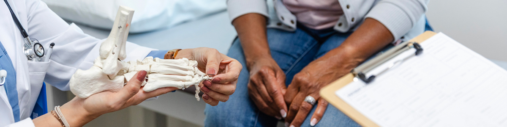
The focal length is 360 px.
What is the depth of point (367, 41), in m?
0.806
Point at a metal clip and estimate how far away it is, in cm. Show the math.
Position in the image: (384, 59)
Edges: (355, 75), (418, 43)
Apparent size = √((418 - 355)² + (75 - 43)²) = 71 px
True size ≈ 10.5 cm
Depth = focal length × true size / apparent size = 360 × 10.5 / 71 = 53.2 cm
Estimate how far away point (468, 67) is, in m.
0.552
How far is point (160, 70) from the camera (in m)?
0.605
